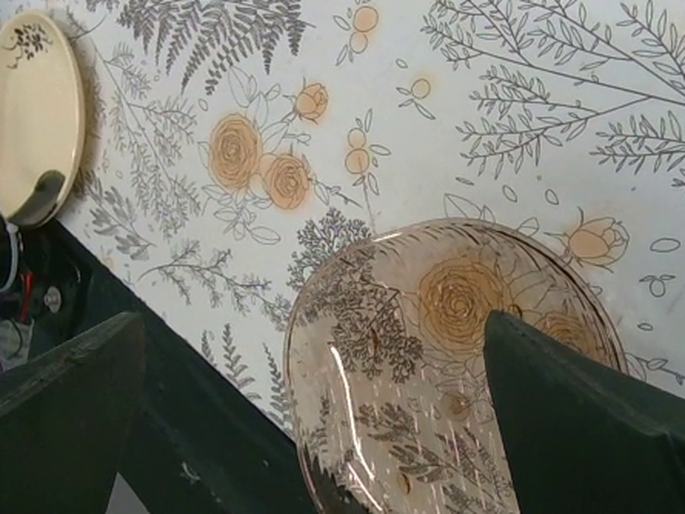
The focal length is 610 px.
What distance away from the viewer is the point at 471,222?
0.759ft

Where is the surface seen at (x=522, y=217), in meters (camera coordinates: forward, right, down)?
(0.223, 0.066, -0.014)

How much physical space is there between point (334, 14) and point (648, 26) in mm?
130

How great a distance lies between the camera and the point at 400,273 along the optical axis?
0.843 feet

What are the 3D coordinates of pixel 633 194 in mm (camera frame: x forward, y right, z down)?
(201, 95, -20)

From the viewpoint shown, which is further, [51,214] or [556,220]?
[51,214]

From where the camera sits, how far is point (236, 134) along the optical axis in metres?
0.311

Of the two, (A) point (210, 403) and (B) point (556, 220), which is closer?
(B) point (556, 220)

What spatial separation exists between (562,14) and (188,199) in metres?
0.214

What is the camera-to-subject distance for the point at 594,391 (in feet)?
0.311

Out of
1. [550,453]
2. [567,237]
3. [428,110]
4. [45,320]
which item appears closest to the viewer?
[550,453]

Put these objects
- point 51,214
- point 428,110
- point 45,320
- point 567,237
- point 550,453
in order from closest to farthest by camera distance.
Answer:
point 550,453
point 567,237
point 428,110
point 51,214
point 45,320

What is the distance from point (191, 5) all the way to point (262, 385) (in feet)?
0.686

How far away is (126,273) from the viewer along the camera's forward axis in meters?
0.380

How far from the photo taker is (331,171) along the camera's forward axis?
0.902 ft

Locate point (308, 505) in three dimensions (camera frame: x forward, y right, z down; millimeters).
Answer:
(297, -17, 122)

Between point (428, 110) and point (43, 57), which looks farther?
point (43, 57)

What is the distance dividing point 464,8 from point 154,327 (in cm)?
25.1

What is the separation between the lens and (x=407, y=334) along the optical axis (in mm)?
256

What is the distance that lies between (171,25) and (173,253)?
0.130 meters

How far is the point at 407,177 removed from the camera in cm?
25.2

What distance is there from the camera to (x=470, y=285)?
0.780 feet

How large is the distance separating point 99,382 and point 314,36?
0.206 metres
